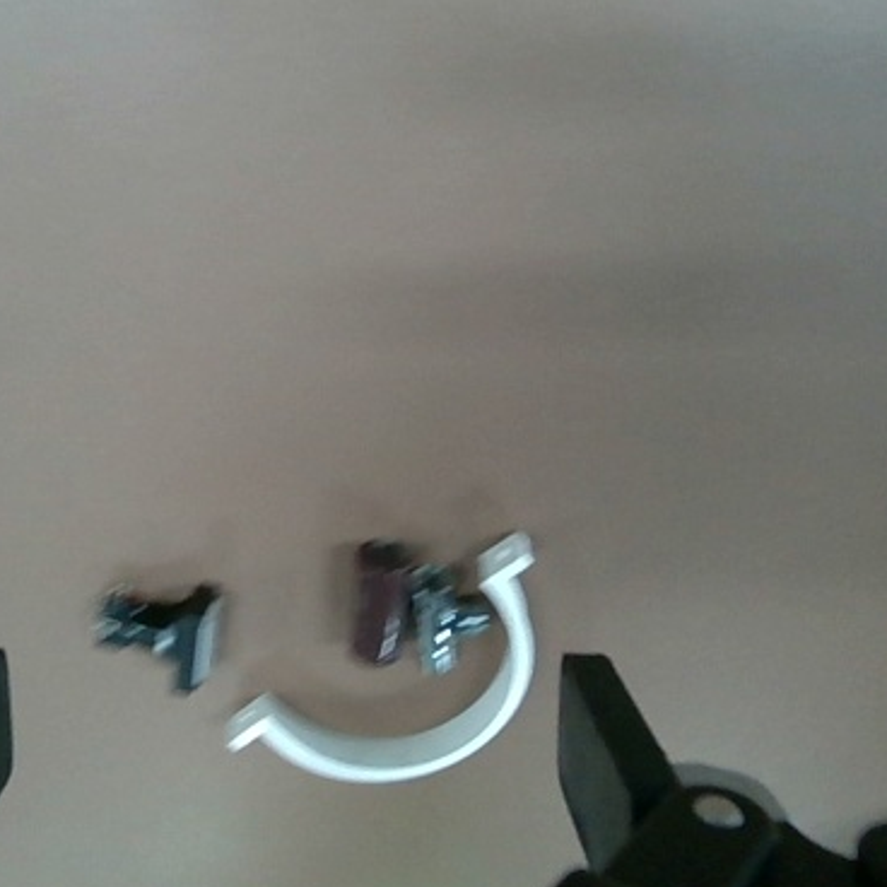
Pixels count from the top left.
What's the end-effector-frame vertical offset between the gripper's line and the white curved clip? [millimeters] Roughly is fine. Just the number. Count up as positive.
-195
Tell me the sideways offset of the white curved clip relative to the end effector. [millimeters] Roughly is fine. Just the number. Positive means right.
+3
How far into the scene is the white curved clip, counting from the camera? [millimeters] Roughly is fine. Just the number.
526
